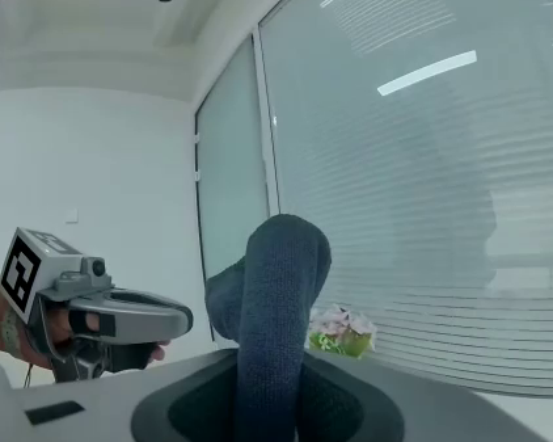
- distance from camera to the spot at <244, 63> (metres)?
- It's 1.010 metres away.
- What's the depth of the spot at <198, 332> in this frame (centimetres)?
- 139.3 centimetres, roughly.
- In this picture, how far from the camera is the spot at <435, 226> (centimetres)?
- It's roughly 39.1 centimetres from the lens.
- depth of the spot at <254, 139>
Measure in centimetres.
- Close to 91.3 centimetres.
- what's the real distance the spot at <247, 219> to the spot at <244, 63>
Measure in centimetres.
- The distance is about 91.8 centimetres.
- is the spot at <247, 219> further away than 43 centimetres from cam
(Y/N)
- Y
